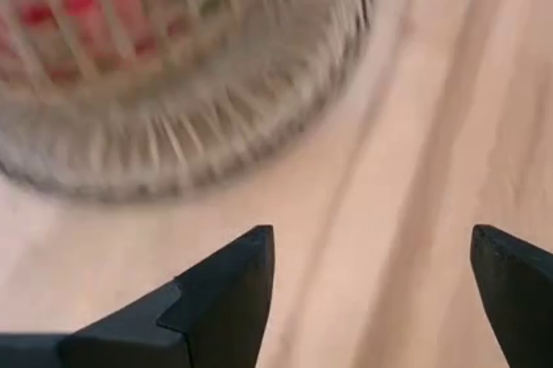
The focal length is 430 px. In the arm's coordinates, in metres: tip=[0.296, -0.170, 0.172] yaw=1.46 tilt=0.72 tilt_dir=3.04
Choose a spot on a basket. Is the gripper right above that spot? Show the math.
Basket: pixel (141, 50)
Spot straight below the gripper: (350, 303)
Error right in the picture ≈ -0.118 m
Error up in the picture ≈ 0.130 m
Picture right, in the arm's axes = (cos(yaw), sin(yaw)) = (cos(1.46), sin(1.46)) = (0.111, 0.994)
Picture up, in the arm's axes = (-sin(yaw), cos(yaw)) = (-0.994, 0.111)
Move = error right · picture right + error up · picture up = -0.118 · (0.111, 0.994) + 0.130 · (-0.994, 0.111) = (-0.142, -0.103) m
New position = tip + move = (0.296, -0.170) + (-0.142, -0.103) = (0.154, -0.273) m
Length of the move = √((-0.142)² + (-0.103)²) = 0.175 m
Lined up (within 0.02 m)? 0.175 ≥ 0.02, so no
